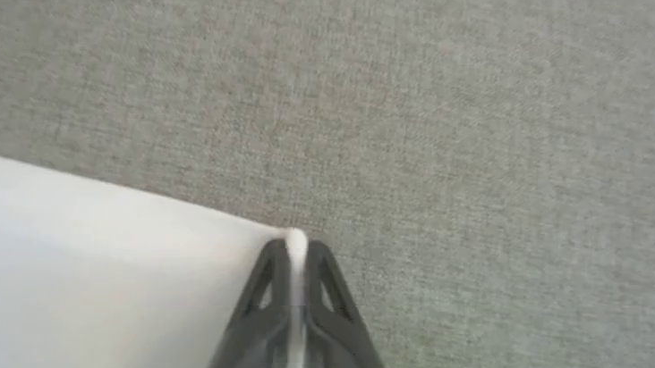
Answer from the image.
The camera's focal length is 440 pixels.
Give an estimate of the distance between the point at 610,355 and the point at 356,188.
A. 12.9 centimeters
B. 23.3 centimeters
C. 7.2 centimeters
D. 42.1 centimeters
C
Please report the distance between the lens and the point at 610,355.
A. 21.5 centimeters
B. 88.2 centimeters
C. 10.6 centimeters
D. 43.6 centimeters
C
What's the depth to the point at 88,1?
A. 5.5 centimeters
B. 10.1 centimeters
B
